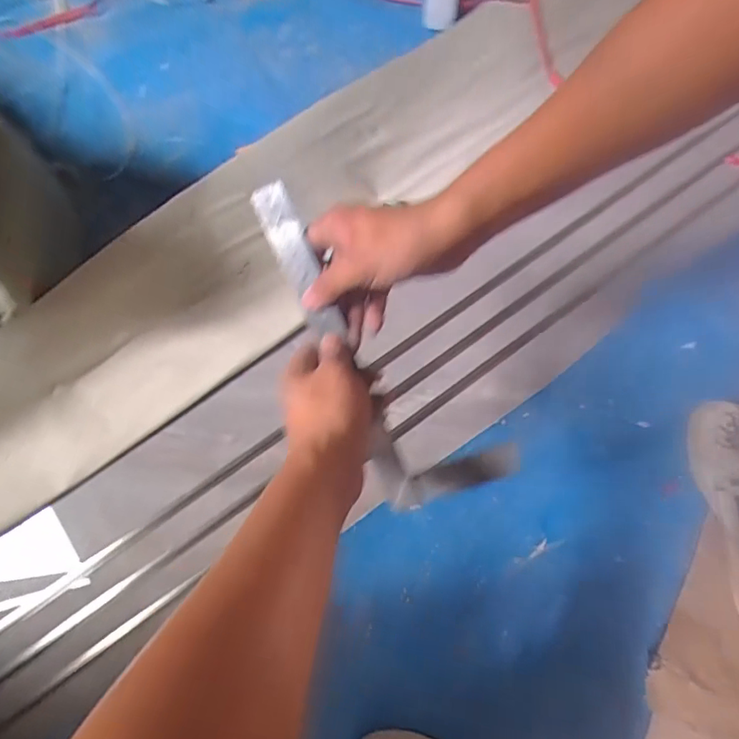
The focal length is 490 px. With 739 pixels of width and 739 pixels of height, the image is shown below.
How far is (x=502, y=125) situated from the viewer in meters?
0.733

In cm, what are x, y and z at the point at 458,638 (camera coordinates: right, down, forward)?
(10.7, 32.3, 59.2)

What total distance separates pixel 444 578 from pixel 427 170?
0.567 metres

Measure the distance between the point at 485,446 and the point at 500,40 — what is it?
1.952 ft

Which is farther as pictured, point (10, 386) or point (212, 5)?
point (212, 5)

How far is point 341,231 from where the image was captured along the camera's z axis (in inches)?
15.14

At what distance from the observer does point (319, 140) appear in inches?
26.04

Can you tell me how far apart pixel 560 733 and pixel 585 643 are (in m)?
0.103

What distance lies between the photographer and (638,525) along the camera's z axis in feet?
2.019

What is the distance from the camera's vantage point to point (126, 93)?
74.9 cm

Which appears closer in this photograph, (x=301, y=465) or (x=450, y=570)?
(x=301, y=465)

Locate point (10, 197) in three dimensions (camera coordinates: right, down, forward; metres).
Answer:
(-0.416, -0.199, 0.570)

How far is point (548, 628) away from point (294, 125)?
0.706 metres

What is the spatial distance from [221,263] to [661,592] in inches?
27.39

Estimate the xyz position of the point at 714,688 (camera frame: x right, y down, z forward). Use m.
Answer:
(0.391, 0.361, 0.558)

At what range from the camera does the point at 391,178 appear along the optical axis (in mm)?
725

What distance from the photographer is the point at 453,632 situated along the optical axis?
0.593m

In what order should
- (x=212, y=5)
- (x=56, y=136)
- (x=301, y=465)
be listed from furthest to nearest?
(x=212, y=5) > (x=56, y=136) > (x=301, y=465)

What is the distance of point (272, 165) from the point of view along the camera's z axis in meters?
0.634

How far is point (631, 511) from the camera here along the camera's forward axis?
620mm

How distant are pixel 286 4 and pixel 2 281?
0.619 metres

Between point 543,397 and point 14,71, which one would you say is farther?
point 14,71

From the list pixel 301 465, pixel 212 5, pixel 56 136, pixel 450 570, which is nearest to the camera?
pixel 301 465
